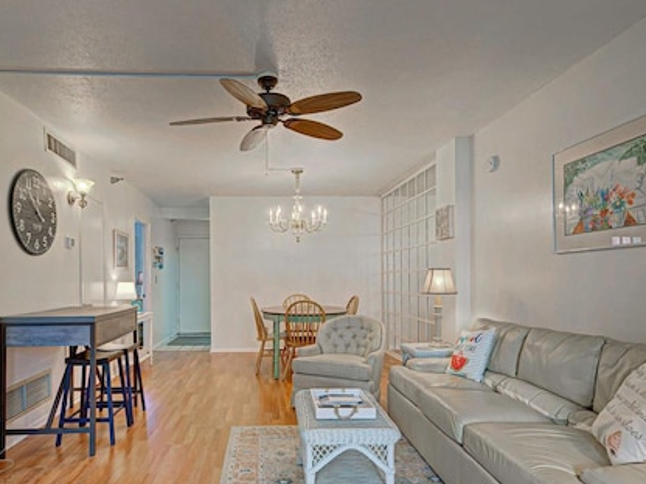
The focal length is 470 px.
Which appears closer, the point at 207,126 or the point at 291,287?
the point at 207,126

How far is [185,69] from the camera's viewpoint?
9.46 feet

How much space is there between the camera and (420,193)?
19.9ft

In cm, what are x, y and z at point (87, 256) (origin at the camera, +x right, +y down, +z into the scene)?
(-246, 15, 462)

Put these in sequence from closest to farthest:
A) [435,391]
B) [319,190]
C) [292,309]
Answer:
[435,391]
[292,309]
[319,190]

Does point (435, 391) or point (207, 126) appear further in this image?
point (207, 126)

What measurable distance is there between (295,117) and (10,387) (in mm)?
2790

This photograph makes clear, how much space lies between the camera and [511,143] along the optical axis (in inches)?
159

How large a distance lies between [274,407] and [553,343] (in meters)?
2.40

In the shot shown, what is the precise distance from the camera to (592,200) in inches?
118

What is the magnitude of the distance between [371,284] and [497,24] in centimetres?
547

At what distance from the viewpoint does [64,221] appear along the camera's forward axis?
4.08 meters

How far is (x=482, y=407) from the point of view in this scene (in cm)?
263

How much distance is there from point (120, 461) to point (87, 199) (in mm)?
2789

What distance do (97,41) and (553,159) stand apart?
2.98 metres

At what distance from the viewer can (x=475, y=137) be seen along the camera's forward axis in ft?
15.3

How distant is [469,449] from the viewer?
2.35 m

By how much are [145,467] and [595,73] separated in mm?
3622

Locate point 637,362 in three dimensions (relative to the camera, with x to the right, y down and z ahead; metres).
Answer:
(1.46, 0.57, 2.36)

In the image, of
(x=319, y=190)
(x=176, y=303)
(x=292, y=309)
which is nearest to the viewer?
(x=292, y=309)

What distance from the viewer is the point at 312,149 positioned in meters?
4.88

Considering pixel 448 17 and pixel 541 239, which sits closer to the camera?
pixel 448 17

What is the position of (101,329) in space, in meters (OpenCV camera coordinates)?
(-1.57, 0.62, 3.11)
